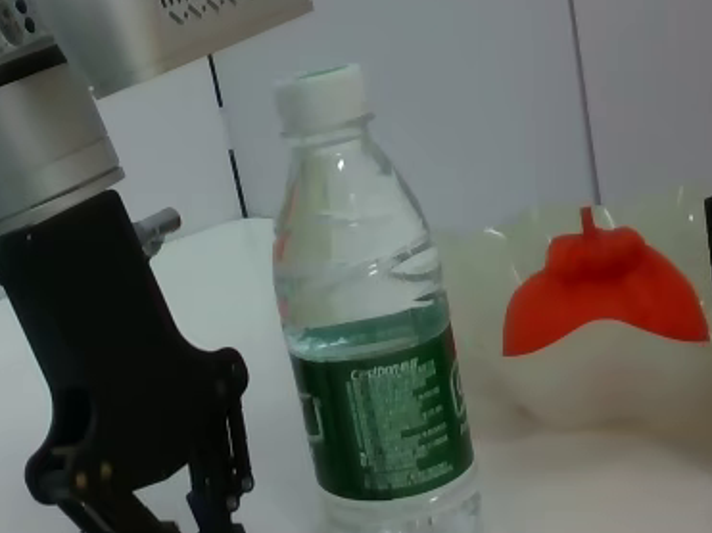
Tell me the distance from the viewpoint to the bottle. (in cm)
Around 40.0 centimeters

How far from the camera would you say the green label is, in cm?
Around 40.9 centimeters

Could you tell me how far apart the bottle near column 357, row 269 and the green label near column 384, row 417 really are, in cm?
Around 5.4 centimeters

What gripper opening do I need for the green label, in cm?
Around 5.6 centimeters

